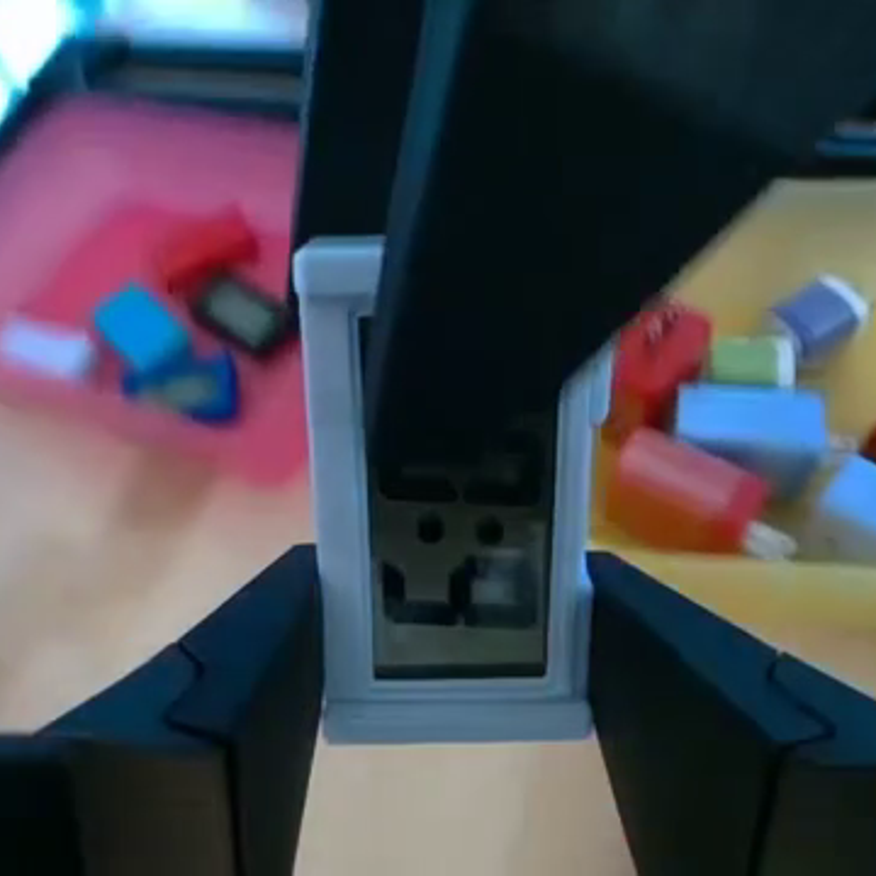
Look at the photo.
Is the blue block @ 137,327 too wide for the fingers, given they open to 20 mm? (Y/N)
Y.
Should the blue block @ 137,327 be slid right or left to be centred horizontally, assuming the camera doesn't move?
Right.
